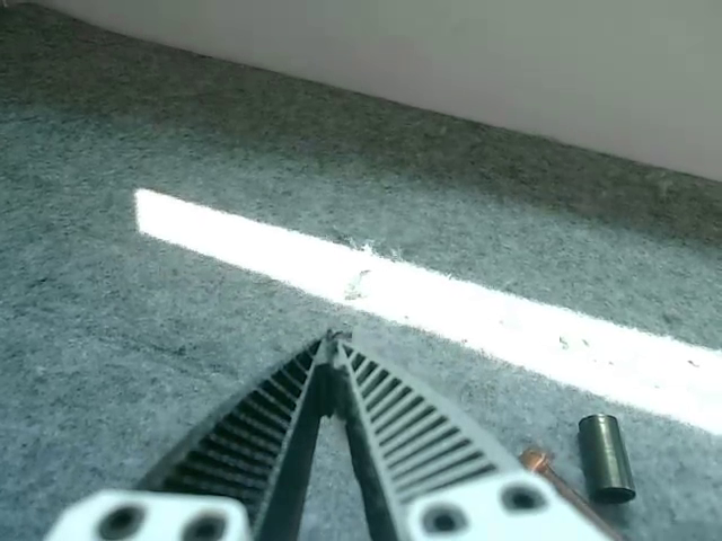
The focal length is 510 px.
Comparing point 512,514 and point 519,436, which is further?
point 519,436

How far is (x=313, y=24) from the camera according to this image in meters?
0.423

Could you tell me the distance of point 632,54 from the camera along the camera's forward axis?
0.374m

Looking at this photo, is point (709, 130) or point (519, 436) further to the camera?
point (709, 130)

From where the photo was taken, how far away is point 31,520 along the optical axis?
0.626 feet

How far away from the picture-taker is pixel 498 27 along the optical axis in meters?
0.386

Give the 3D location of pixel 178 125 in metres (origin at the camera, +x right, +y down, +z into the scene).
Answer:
(-0.136, -0.108, 0.380)

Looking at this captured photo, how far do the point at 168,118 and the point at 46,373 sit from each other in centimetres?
22.2

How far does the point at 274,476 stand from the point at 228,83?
405mm

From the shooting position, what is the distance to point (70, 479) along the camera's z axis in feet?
0.665

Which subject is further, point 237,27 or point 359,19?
point 237,27

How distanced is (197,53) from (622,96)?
0.365 m

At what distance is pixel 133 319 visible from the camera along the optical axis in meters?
0.258

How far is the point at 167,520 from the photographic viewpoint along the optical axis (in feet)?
0.231

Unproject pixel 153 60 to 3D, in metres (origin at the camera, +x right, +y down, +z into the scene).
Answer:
(-0.179, -0.182, 0.443)

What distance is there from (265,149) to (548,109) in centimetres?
23.1

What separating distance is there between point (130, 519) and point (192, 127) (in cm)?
35.1

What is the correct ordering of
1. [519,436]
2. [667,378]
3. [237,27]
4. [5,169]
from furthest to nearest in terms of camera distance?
[237,27] → [5,169] → [667,378] → [519,436]

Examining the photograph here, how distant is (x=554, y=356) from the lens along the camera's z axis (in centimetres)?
27.3

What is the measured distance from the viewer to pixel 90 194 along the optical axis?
12.49 inches

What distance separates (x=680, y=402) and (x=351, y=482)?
6.92 inches

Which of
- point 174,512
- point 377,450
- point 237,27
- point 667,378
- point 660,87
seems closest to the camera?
point 174,512

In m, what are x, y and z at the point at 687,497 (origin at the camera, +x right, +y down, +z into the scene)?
(0.146, 0.102, 0.227)
